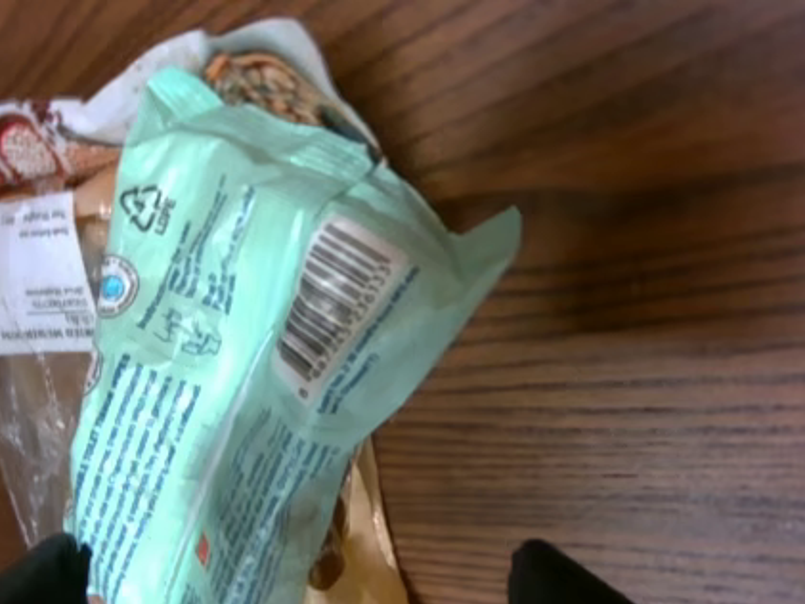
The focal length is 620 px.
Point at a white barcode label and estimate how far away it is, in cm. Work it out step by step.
Location: (352, 260)
Opposite edges: (278, 371), (372, 234)
Apparent span = √((372 − 278)² + (371 − 234)²) = 166 px
Real span ≈ 2.8 cm
Distance = focal length × real span ÷ apparent span = 620 × 2.8 ÷ 166 = 10.5 cm
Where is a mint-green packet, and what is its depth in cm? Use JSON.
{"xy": [293, 287], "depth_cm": 10.7}
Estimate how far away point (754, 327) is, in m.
0.107
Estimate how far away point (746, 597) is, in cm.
12.3
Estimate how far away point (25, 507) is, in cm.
17.9
